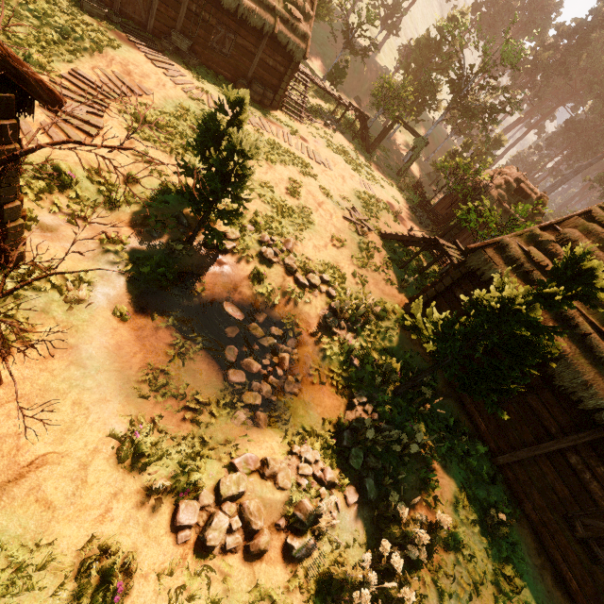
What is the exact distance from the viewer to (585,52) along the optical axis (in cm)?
4716

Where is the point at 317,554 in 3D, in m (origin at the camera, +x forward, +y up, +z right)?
(6.13, -5.12, 0.32)

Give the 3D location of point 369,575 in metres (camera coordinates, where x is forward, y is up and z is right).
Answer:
(5.51, -4.99, 1.23)

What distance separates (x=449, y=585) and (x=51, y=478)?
8.32 m

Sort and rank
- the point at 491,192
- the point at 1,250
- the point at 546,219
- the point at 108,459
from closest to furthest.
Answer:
1. the point at 108,459
2. the point at 1,250
3. the point at 491,192
4. the point at 546,219

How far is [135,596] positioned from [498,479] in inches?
384

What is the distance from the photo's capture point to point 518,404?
922 cm

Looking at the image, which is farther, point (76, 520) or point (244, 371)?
point (244, 371)

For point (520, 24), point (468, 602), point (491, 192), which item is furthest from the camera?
point (520, 24)

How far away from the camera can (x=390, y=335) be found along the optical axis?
11320 millimetres

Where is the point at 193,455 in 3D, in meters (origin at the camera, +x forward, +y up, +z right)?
(6.07, -3.08, -2.17)

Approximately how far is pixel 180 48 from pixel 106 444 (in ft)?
59.0

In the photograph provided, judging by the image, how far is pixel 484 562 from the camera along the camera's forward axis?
733 centimetres

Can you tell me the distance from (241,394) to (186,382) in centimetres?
145

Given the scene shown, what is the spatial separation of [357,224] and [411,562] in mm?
12711

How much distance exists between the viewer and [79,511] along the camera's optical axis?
4.59 meters

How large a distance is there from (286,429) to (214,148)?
8.10m

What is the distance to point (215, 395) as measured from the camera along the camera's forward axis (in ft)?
24.2

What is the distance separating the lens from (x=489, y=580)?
7.15 metres

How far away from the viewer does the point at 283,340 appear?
9.86 metres

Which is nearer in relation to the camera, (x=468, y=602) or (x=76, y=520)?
(x=76, y=520)

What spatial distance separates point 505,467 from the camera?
9289 mm
